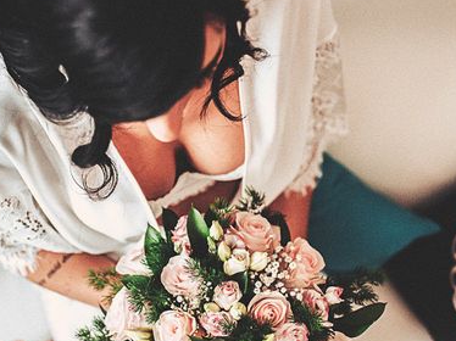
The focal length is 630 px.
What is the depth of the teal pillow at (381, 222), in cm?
135.6
